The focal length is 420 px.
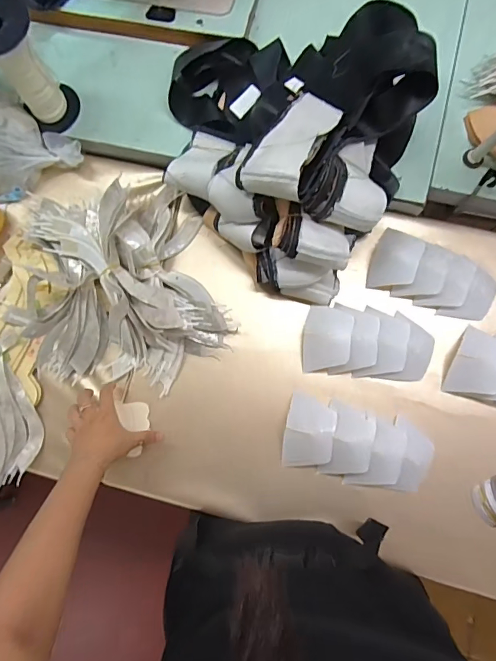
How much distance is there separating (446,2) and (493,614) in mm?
1474

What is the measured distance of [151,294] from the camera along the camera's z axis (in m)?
0.602

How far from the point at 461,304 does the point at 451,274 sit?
4.6 centimetres

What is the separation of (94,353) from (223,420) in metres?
0.227

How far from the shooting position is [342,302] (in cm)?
66.6

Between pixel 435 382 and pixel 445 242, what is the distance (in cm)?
22.4

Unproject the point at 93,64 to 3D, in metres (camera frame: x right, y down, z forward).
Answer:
(-0.263, -0.451, 0.711)

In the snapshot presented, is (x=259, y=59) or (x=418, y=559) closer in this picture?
(x=418, y=559)

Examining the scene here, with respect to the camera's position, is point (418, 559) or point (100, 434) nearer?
point (100, 434)

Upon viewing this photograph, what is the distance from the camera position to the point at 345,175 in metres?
0.538

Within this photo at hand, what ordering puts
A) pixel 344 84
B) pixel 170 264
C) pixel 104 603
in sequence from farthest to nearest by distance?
pixel 170 264 > pixel 344 84 > pixel 104 603

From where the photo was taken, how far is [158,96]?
0.693 metres

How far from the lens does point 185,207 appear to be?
2.278 feet

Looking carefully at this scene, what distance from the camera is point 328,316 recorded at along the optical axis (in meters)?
0.625

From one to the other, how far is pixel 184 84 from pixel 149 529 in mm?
695

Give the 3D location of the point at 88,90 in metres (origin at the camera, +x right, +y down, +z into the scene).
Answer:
(-0.273, -0.407, 0.710)

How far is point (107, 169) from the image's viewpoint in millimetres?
700

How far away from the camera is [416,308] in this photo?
2.195 feet

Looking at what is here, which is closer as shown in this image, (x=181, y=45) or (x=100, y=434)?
(x=100, y=434)

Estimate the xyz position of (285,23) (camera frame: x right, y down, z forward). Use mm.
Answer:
(60, -506, 715)

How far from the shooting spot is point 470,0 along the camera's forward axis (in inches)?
28.19

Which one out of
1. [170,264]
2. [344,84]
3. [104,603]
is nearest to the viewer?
[104,603]

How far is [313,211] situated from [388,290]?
0.621 feet
